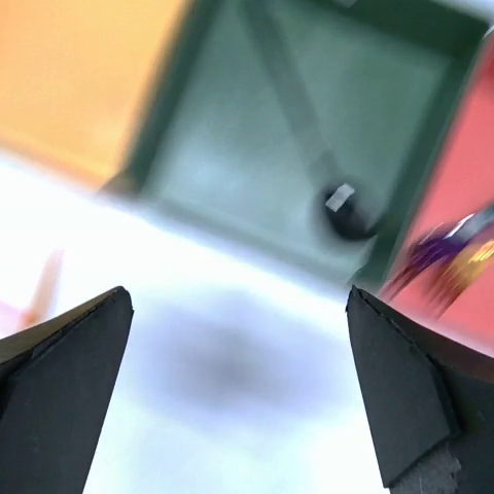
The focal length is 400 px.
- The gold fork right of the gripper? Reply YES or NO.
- YES
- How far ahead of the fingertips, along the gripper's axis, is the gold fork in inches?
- Approximately 4.4 inches
